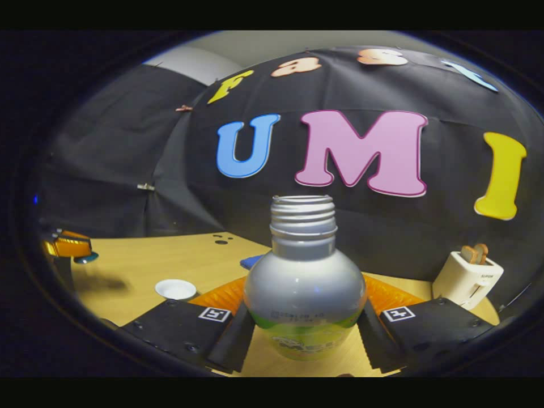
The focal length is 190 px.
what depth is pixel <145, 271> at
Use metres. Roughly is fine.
Somewhere near 0.37 metres.
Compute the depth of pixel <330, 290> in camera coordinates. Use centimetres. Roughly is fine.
Approximately 8 centimetres.
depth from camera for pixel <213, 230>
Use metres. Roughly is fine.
About 0.86 metres from the camera.
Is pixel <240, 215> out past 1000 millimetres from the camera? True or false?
False
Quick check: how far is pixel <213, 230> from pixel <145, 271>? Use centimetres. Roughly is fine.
About 49 centimetres apart.
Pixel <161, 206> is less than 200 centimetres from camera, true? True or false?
True
